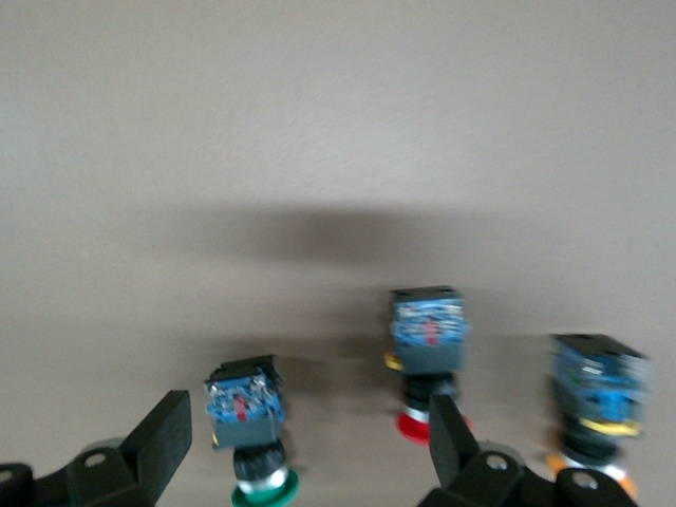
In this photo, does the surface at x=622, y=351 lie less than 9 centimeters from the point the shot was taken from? No
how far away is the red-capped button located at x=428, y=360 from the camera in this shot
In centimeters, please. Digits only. 20.4
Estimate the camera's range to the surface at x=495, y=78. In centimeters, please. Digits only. 20.9
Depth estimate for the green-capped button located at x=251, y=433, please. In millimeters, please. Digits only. 214
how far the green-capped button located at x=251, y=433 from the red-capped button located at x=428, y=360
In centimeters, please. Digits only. 10.0
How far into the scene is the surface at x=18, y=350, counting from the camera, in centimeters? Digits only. 24.2
